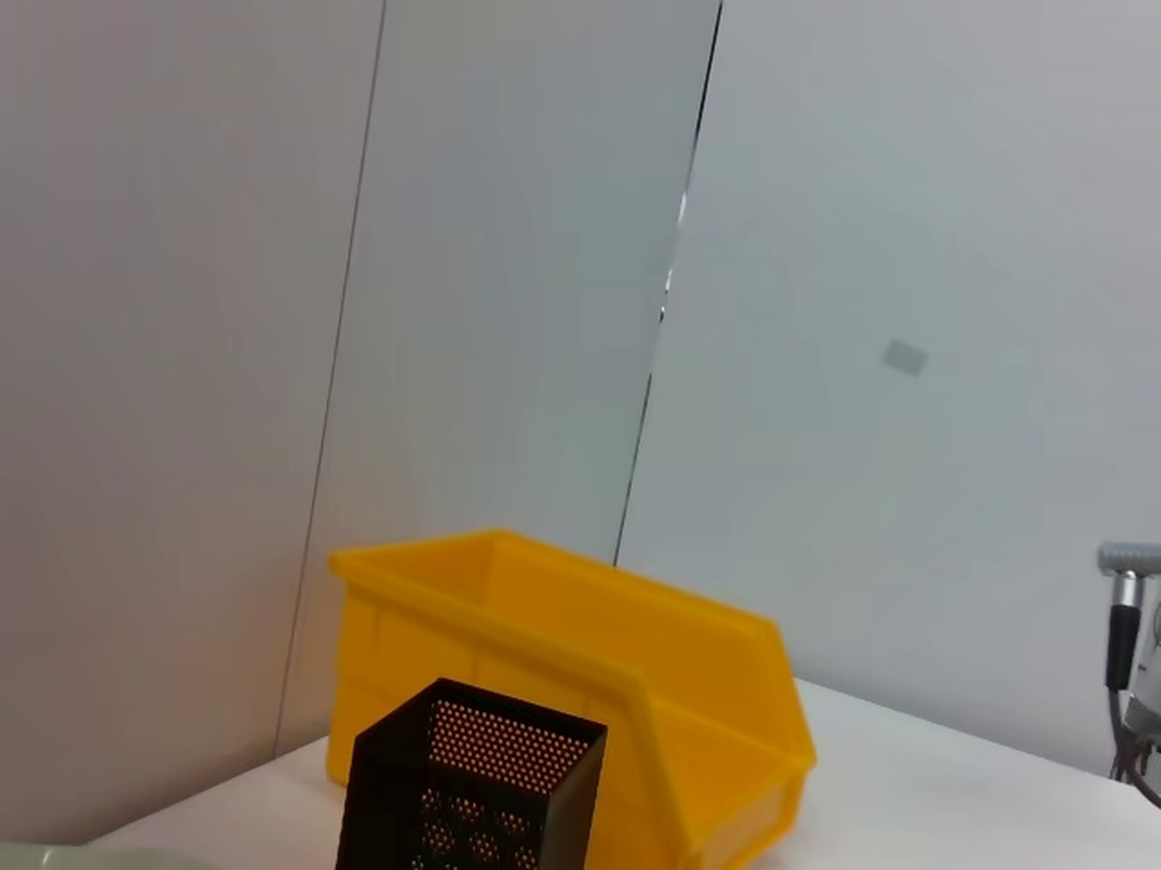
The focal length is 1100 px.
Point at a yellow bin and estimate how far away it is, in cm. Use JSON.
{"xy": [699, 707], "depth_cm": 58.1}
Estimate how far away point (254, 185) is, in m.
0.499
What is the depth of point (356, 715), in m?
0.547
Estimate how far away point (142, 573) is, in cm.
48.5
